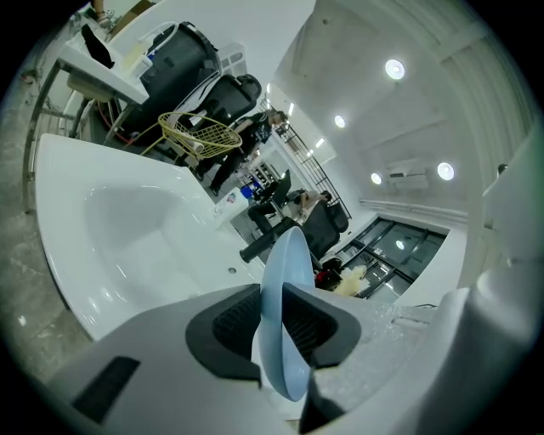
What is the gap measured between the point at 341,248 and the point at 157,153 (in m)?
6.237

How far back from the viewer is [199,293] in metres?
0.270

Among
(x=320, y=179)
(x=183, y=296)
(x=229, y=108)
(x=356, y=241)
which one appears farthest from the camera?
(x=320, y=179)

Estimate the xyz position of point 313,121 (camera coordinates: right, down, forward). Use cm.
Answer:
(204.4, -464.5, 503.1)

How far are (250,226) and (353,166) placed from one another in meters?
5.736

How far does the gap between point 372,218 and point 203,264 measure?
655.9 centimetres

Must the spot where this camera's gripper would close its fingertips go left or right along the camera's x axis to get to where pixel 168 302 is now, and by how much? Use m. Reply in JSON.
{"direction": "left", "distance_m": 0.216}

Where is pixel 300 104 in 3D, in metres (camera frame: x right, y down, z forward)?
(1.438, -5.381, 4.774)

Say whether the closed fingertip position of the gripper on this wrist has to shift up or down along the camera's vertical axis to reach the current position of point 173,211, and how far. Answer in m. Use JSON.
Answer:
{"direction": "up", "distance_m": 0.074}

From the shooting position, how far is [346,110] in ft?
12.263

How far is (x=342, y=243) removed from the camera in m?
5.049

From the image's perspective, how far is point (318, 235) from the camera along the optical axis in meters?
1.088

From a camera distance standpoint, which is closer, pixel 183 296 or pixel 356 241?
pixel 183 296

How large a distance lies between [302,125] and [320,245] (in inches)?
247.26

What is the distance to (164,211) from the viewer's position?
257mm

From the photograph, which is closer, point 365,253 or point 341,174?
point 365,253

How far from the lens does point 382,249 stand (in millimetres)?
3711

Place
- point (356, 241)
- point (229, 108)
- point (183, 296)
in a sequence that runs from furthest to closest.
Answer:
point (356, 241) > point (229, 108) > point (183, 296)

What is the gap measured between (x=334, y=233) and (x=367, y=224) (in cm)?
520.9

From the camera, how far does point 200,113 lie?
80.3 centimetres

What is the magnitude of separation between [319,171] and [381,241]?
4.013 m

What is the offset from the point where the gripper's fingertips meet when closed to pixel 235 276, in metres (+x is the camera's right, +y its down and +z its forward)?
(-0.099, 0.100, 0.213)

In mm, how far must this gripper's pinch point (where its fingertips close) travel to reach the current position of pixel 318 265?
569

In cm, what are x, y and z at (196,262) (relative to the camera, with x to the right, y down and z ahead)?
(-18.1, 10.6, 28.7)

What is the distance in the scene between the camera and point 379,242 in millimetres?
4031

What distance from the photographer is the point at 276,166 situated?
549.4cm

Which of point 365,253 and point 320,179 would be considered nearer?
point 365,253
